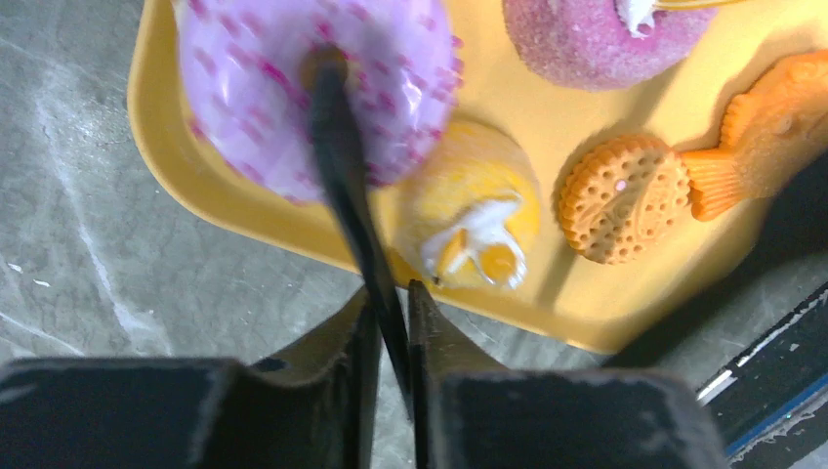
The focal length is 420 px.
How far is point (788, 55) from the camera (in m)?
0.14
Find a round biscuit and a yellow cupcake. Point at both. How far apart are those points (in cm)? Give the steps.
Round biscuit: at (616, 200), depth ≈ 14.8 cm
Yellow cupcake: at (470, 220), depth ≈ 12.1 cm
Gap in the image plane ≈ 5.6 cm
Depth gap = 14.8 - 12.1 = 2.7 cm
Total distance = √(gap in the image plane² + depth gap²) = √(5.6² + 2.7²) = 6.2 cm
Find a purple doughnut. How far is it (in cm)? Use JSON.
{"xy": [264, 107], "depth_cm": 9.5}
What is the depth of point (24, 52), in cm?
11.6
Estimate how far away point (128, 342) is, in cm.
16.4
